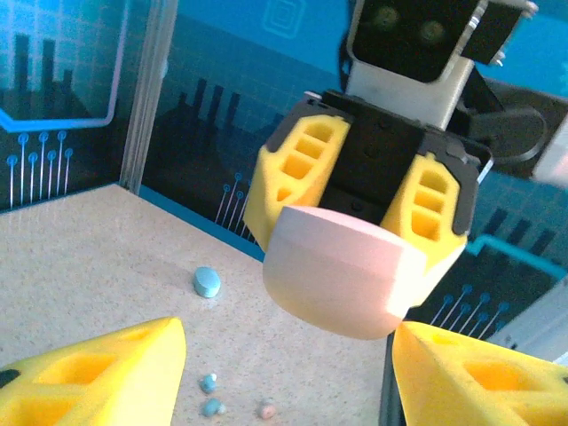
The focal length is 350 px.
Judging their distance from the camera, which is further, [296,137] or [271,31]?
[271,31]

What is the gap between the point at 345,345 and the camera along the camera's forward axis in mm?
607

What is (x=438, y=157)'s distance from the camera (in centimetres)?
14.1

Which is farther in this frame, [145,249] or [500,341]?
[145,249]

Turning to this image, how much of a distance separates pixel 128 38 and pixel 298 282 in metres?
0.79

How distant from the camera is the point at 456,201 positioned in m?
0.13

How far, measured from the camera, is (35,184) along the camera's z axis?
0.66m

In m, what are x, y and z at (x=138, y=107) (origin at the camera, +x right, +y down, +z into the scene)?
(-0.336, -0.242, 0.796)

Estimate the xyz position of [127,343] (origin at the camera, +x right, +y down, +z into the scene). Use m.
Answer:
(-0.034, 0.028, 0.074)

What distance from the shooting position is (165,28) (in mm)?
733

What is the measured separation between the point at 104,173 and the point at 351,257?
33.95 inches

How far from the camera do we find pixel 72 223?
0.64 metres

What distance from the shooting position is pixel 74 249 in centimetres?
58.4

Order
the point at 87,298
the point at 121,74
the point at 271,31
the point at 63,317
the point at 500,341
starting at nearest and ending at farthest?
the point at 500,341, the point at 63,317, the point at 87,298, the point at 271,31, the point at 121,74

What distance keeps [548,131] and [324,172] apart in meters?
0.20

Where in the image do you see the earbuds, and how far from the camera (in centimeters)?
(209, 382), 43.9 centimeters

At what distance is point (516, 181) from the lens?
611mm

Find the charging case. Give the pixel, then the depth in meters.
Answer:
(342, 280), 0.079 meters

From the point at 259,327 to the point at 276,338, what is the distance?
33 millimetres
